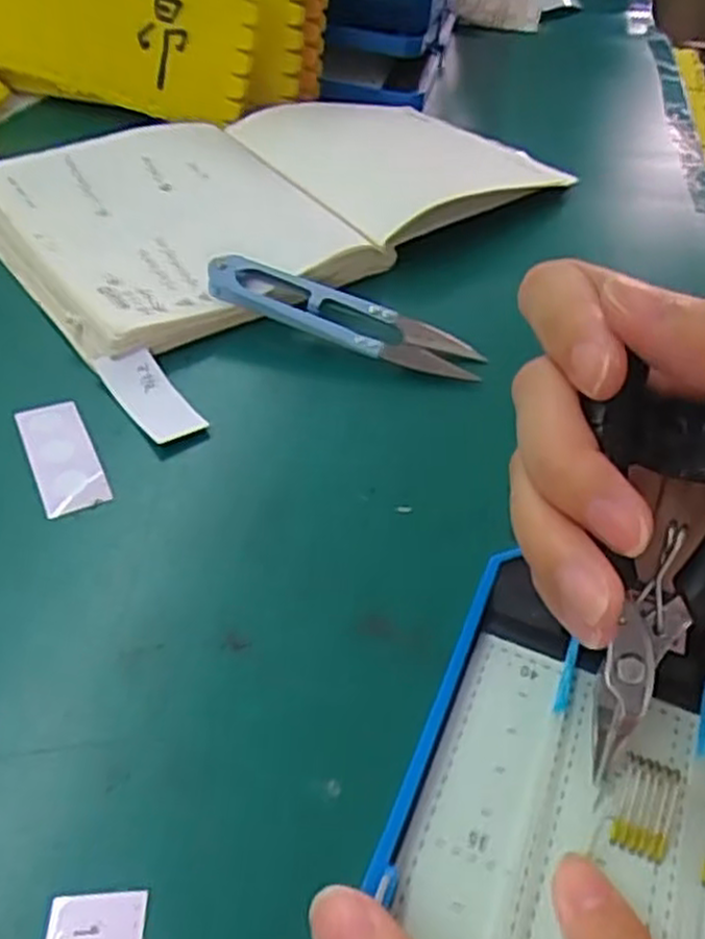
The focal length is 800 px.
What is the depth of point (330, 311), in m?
0.291
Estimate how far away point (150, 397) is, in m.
0.261
